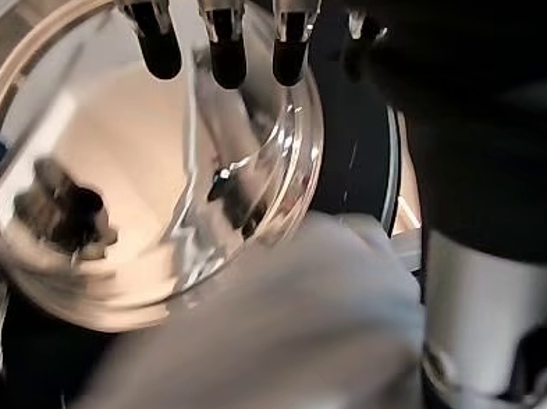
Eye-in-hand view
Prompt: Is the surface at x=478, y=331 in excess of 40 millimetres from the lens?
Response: yes

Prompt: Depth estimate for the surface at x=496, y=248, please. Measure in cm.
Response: roughly 6.7 centimetres

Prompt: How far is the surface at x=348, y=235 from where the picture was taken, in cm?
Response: roughly 15.9 centimetres

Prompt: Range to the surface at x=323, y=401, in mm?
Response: roughly 105 millimetres

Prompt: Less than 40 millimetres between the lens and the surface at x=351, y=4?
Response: no

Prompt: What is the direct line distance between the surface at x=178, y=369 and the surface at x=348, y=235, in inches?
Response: roughly 2.9 inches

